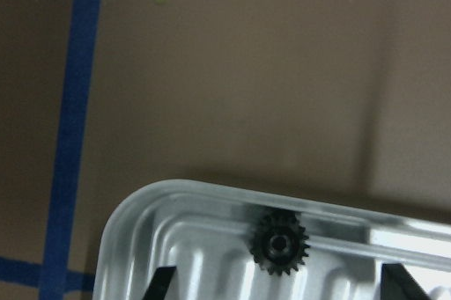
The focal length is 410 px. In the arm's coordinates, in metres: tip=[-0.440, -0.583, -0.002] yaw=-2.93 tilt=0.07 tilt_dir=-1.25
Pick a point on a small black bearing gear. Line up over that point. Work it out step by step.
Small black bearing gear: pixel (277, 250)
Spot straight below the gripper: (277, 281)
Error right in the picture: about 0.000 m
Error up in the picture: about 0.015 m
Picture right, in the arm's axes = (cos(yaw), sin(yaw)) = (cos(-2.93), sin(-2.93)) = (-0.978, -0.210)
Picture up, in the arm's axes = (-sin(yaw), cos(yaw)) = (0.210, -0.978)
Move = error right * picture right + error up * picture up = 0.000 * (-0.978, -0.210) + 0.015 * (0.210, -0.978) = (0.003, -0.015) m
Target = tip + move = (-0.440, -0.583) + (0.003, -0.015) = (-0.437, -0.598) m
Length of the move = sqrt(0.003^2 + (-0.015)^2) = 0.015 m
Lined up before moving (within 0.02 m)? 0.015 < 0.02, so yes
